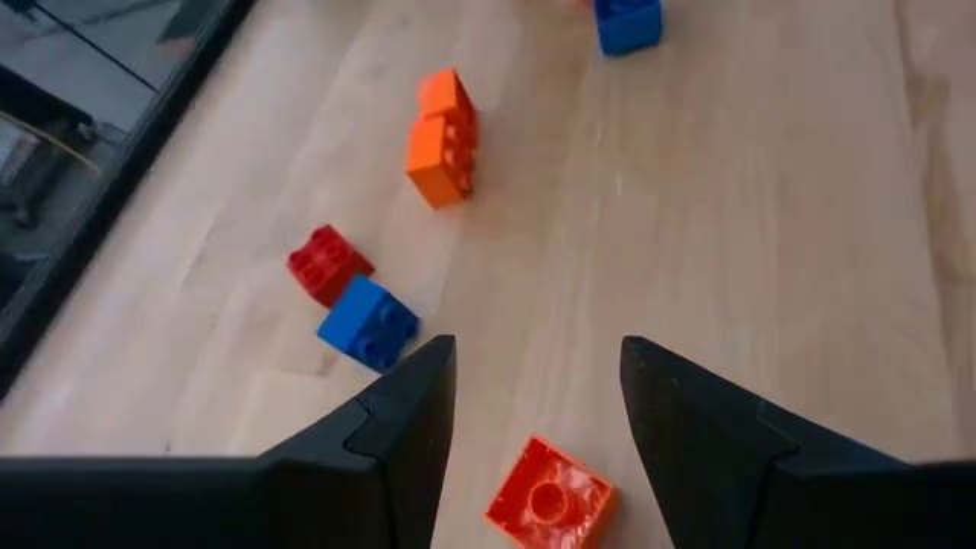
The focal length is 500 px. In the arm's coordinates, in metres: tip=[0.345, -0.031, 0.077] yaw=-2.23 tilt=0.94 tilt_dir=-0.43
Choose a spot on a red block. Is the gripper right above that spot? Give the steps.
Red block: pixel (324, 264)
Spot straight below the gripper: (593, 451)
Gap right in the image ≈ -0.121 m
Gap up in the image ≈ 0.095 m
Image right, in the arm's axes = (cos(yaw), sin(yaw)) = (cos(-2.23), sin(-2.23)) = (-0.612, -0.790)
Image up, in the arm's axes = (-sin(yaw), cos(yaw)) = (0.790, -0.612)
Move = gap right · image right + gap up · image up = -0.121 · (-0.612, -0.790) + 0.095 · (0.790, -0.612) = (0.149, 0.037) m
Goal = tip + move = (0.345, -0.031) + (0.149, 0.037) = (0.494, 0.006) m
Length of the move = √(0.149² + 0.037²) = 0.154 m
Lined up (within 0.02 m)? 0.154 ≥ 0.02, so no
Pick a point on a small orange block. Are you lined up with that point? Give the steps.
Small orange block: pixel (549, 496)
Spot straight below the gripper: (593, 451)
Gap right in the image ≈ -0.013 m
Gap up in the image ≈ -0.018 m
Image right, in the arm's axes = (cos(yaw), sin(yaw)) = (cos(-2.23), sin(-2.23)) = (-0.612, -0.790)
Image up, in the arm's axes = (-sin(yaw), cos(yaw)) = (0.790, -0.612)
Move = gap right · image right + gap up · image up = -0.013 · (-0.612, -0.790) + (-0.018) · (0.790, -0.612) = (-0.006, 0.021) m
Goal = tip + move = (0.345, -0.031) + (-0.006, 0.021) = (0.339, -0.010) m
Length of the move = √((-0.006)² + 0.021²) = 0.022 m
Lined up (within 0.02 m)? 0.022 ≥ 0.02, so no
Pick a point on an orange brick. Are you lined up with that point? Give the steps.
Orange brick: pixel (444, 139)
Spot straight below the gripper: (593, 451)
Gap right in the image ≈ -0.052 m
Gap up in the image ≈ 0.146 m
Image right, in the arm's axes = (cos(yaw), sin(yaw)) = (cos(-2.23), sin(-2.23)) = (-0.612, -0.790)
Image up, in the arm's axes = (-sin(yaw), cos(yaw)) = (0.790, -0.612)
Move = gap right · image right + gap up · image up = -0.052 · (-0.612, -0.790) + 0.146 · (0.790, -0.612) = (0.147, -0.048) m
Goal = tip + move = (0.345, -0.031) + (0.147, -0.048) = (0.492, -0.079) m
Length of the move = √(0.147² + (-0.048)²) = 0.155 m
Lined up (within 0.02 m)? 0.155 ≥ 0.02, so no
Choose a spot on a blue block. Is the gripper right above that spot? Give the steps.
Blue block: pixel (368, 324)
Spot straight below the gripper: (593, 451)
Gap right in the image ≈ -0.083 m
Gap up in the image ≈ 0.052 m
Image right, in the arm's axes = (cos(yaw), sin(yaw)) = (cos(-2.23), sin(-2.23)) = (-0.612, -0.790)
Image up, in the arm's axes = (-sin(yaw), cos(yaw)) = (0.790, -0.612)
Move = gap right · image right + gap up · image up = -0.083 · (-0.612, -0.790) + 0.052 · (0.790, -0.612) = (0.092, 0.034) m
Goal = tip + move = (0.345, -0.031) + (0.092, 0.034) = (0.437, 0.003) m
Length of the move = √(0.092² + 0.034²) = 0.098 m
Lined up (within 0.02 m)? 0.098 ≥ 0.02, so no
